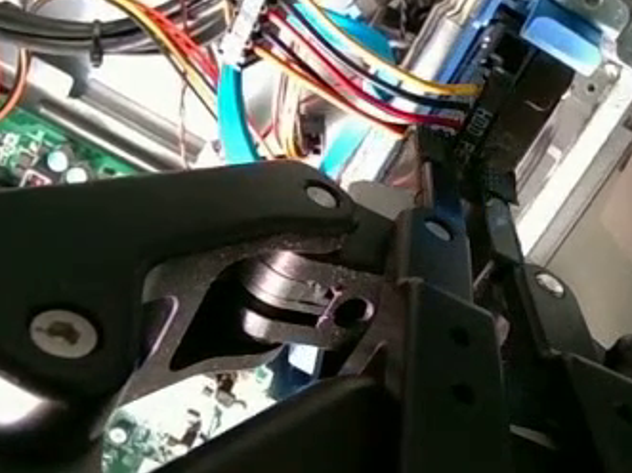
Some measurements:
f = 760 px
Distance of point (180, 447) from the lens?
36.4cm

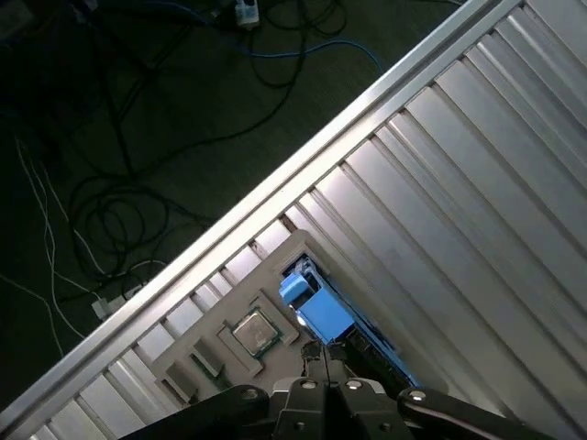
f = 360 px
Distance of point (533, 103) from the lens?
35.2cm

